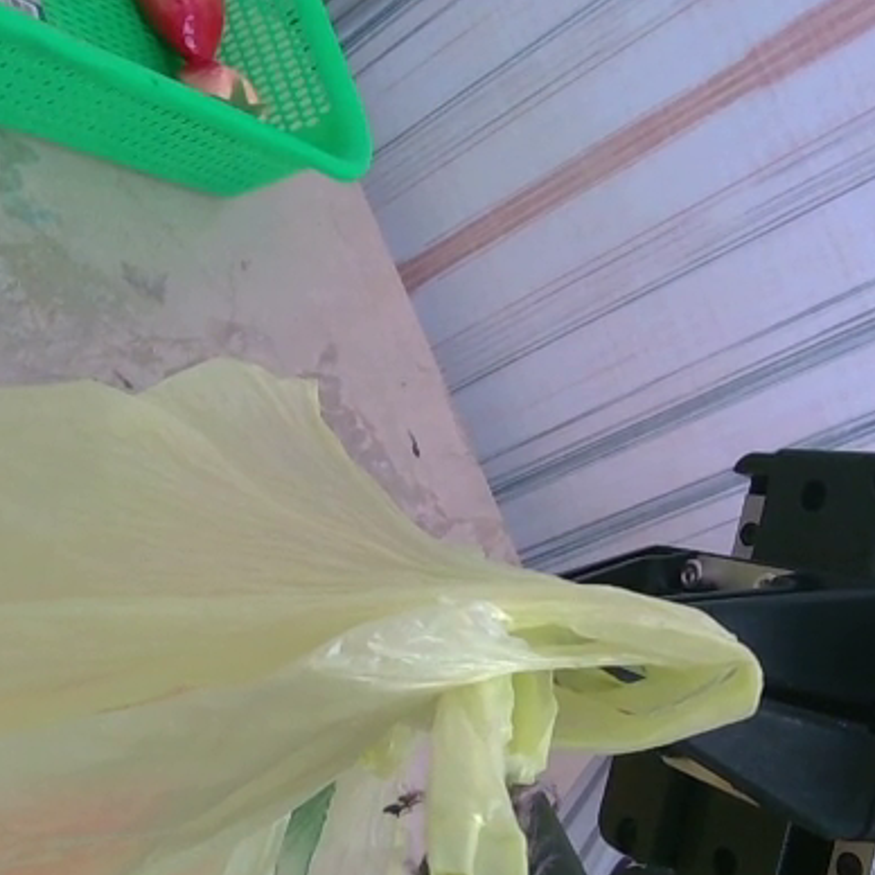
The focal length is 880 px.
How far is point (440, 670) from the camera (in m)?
0.096
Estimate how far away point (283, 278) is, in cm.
62.8
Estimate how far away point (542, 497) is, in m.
0.837
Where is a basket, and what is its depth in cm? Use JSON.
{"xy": [77, 77], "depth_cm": 40.7}
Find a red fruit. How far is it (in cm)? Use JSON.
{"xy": [183, 28], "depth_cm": 57.4}
